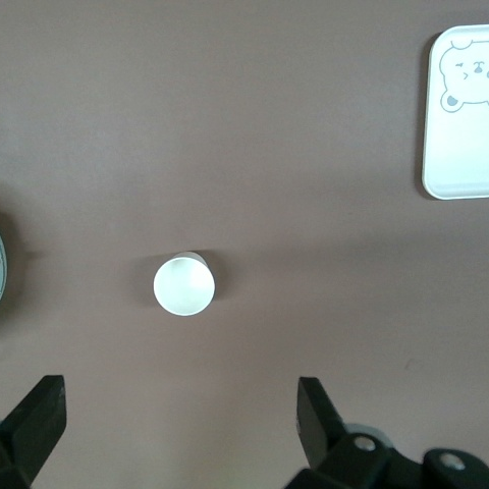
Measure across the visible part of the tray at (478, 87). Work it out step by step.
True size ≈ 22.2 cm
Edges: (475, 25), (475, 197)
Apparent size = 197 - 25 = 172 px
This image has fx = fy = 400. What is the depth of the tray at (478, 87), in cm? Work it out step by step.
Depth = focal length * true size / apparent size = 400 * 22.2 / 172 = 51.6 cm
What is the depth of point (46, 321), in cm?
60.0
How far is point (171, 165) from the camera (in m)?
0.551
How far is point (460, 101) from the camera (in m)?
0.527
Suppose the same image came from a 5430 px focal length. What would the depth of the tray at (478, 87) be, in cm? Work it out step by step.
Depth = focal length * true size / apparent size = 5430 * 22.2 / 172 = 700.8 cm
